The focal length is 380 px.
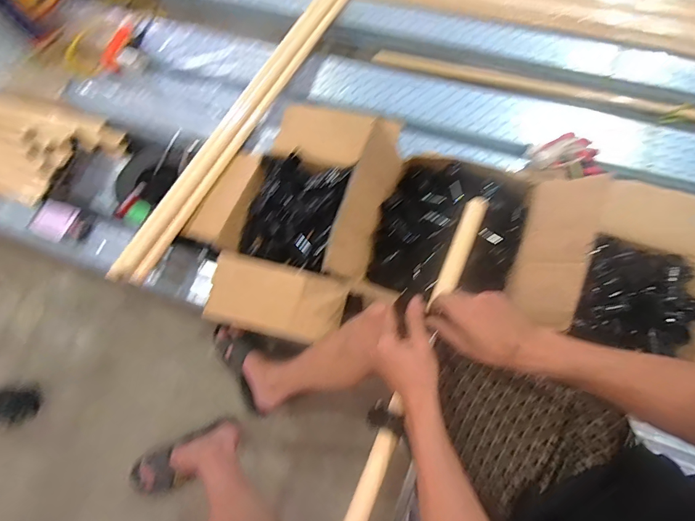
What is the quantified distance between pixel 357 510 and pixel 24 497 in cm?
101.0

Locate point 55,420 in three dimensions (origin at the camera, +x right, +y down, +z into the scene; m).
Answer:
(-0.732, 0.406, 0.987)

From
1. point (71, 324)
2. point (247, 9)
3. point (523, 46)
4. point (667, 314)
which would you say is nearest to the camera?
point (667, 314)

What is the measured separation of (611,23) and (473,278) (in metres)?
1.068

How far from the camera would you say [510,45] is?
121.3cm

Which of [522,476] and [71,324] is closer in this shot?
[522,476]

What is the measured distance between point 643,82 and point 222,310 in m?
1.372

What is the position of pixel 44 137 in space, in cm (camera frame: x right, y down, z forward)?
(-80.8, -32.8, 108.7)

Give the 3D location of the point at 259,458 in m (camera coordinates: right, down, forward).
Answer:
(-0.199, 0.455, 0.862)

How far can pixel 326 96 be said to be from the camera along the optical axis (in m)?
1.193

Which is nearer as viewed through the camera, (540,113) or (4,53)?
(540,113)

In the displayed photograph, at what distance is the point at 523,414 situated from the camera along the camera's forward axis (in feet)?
1.451

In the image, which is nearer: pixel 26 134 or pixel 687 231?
pixel 687 231

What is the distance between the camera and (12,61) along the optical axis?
1.450 metres

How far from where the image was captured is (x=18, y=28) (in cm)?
148.1

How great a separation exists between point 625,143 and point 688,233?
39.5 cm

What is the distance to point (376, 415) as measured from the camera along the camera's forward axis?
1.448ft

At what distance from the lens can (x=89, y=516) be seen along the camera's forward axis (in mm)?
948

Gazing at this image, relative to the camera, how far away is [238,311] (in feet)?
2.623

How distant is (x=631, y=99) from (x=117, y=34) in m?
1.677

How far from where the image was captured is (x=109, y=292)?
110.8 cm

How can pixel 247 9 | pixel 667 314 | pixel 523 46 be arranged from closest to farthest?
pixel 667 314 < pixel 523 46 < pixel 247 9

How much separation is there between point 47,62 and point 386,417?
1.670 metres
